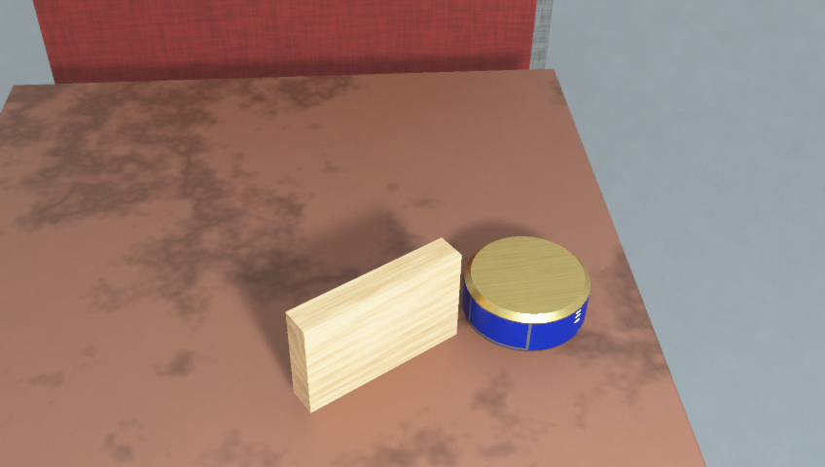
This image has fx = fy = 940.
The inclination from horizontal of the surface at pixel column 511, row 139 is 0 degrees.
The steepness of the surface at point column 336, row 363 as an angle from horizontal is 90 degrees.
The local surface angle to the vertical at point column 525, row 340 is 0 degrees.
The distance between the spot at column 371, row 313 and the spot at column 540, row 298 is 5 inches.
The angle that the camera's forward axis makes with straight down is 50 degrees.
